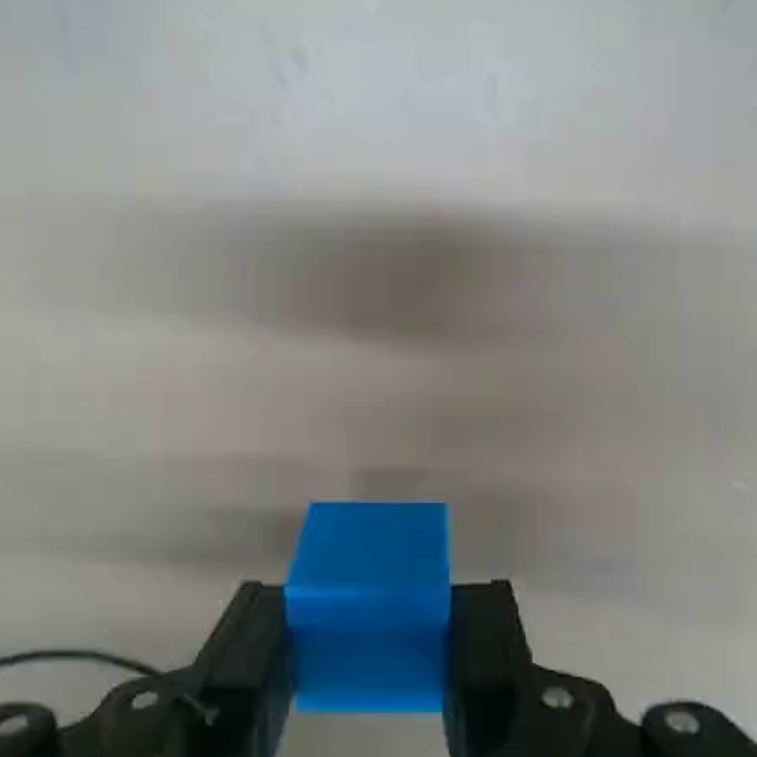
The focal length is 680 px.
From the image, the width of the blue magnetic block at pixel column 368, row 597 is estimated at three centimetres.
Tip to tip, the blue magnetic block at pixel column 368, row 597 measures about four centimetres.
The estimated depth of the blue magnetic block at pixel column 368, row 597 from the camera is twelve centimetres.
